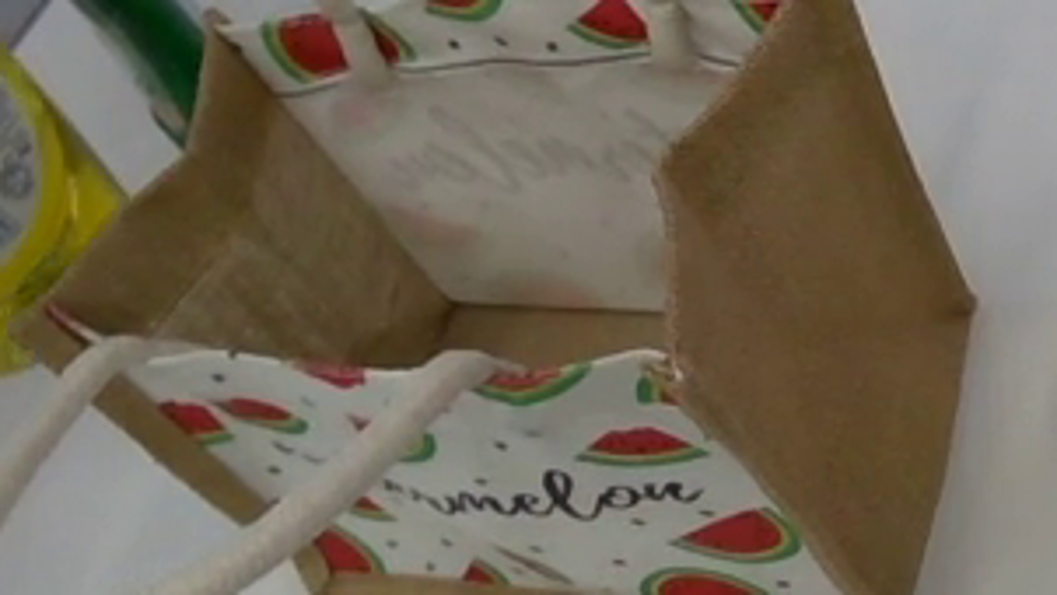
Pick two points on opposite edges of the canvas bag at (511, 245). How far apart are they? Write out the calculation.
Real size ≈ 25.0 cm
Opposite edges: (189, 138), (956, 393)
Size in the image = √((956 - 189)² + (393 - 138)²) = 808 px
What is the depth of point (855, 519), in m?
0.38
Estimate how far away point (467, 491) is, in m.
0.37
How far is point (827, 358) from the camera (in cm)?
37.6
